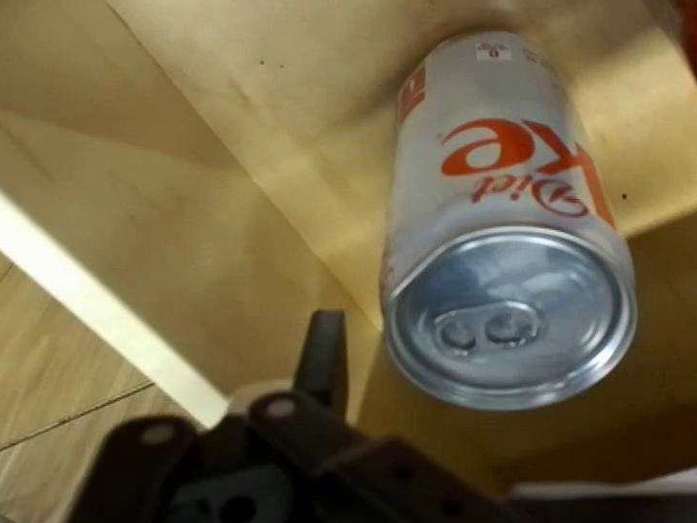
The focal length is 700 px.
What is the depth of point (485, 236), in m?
0.131
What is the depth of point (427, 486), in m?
0.090
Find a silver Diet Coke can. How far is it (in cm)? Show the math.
Location: (511, 206)
Endpoints: (389, 229), (607, 213)
Size in pixels = sqrt((607 - 389)^2 + (229 - 213)^2) = 219 px
Actual size: about 4.5 cm
Depth = focal length * actual size / size in pixels = 700 * 4.5 / 219 = 14.4 cm
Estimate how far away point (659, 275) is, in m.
0.269
